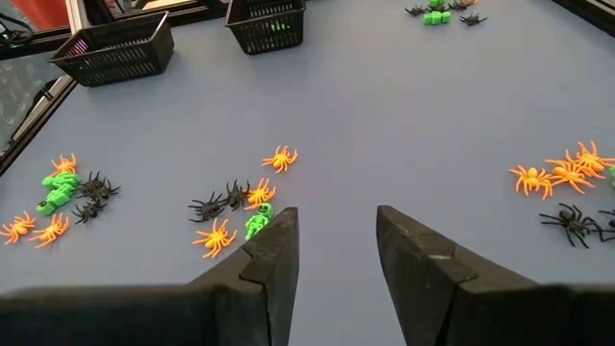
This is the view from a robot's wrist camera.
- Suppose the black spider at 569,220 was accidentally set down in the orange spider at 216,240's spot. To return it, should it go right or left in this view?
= right
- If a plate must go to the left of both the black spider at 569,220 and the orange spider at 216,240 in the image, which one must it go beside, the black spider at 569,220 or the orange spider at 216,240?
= the orange spider
